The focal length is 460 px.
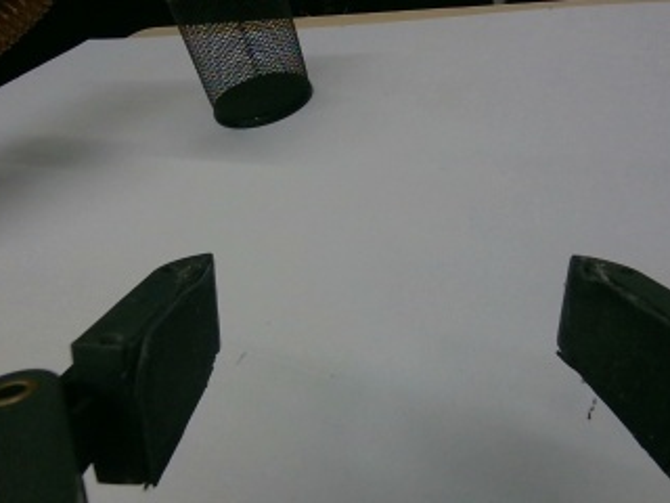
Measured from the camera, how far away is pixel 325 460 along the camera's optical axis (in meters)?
0.156

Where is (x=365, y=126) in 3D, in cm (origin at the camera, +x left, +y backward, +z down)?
(-2.1, -31.3, -8.6)

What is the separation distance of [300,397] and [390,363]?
3.7 centimetres

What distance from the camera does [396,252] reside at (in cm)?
22.0

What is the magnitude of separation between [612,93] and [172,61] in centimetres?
42.8

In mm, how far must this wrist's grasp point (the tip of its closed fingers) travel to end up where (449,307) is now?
88

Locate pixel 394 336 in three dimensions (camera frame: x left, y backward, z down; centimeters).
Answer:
(-2.5, -18.6, 3.5)

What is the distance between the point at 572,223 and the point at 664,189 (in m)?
0.049

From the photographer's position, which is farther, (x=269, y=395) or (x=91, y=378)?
(x=269, y=395)

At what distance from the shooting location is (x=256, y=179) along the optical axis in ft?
0.964

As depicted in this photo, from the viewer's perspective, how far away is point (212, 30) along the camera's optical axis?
30.1 cm

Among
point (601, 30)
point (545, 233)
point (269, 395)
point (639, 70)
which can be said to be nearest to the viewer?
point (269, 395)

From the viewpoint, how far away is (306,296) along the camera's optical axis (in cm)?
21.2

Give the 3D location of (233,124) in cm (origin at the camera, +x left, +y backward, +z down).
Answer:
(7.8, -35.1, -9.7)

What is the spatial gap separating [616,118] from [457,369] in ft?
0.631

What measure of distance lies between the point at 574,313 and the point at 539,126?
212mm

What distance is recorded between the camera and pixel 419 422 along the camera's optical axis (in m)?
0.159

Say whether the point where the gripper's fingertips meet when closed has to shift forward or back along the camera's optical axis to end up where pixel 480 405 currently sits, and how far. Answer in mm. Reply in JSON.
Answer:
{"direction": "forward", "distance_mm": 46}

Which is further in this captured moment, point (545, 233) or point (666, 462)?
point (545, 233)

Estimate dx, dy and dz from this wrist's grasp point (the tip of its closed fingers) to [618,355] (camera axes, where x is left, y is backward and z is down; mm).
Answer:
(-39, 32, 10)

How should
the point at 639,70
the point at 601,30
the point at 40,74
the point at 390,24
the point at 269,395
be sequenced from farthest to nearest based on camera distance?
the point at 40,74, the point at 390,24, the point at 601,30, the point at 639,70, the point at 269,395

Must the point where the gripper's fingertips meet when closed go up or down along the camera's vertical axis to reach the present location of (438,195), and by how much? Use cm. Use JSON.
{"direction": "up", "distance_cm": 3.8}

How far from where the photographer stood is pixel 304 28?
50.6 centimetres

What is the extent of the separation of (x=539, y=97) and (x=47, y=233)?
1.093 ft

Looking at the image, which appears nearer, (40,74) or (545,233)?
(545,233)

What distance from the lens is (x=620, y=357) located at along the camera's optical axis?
79 millimetres

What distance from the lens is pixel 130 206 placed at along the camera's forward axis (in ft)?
0.990
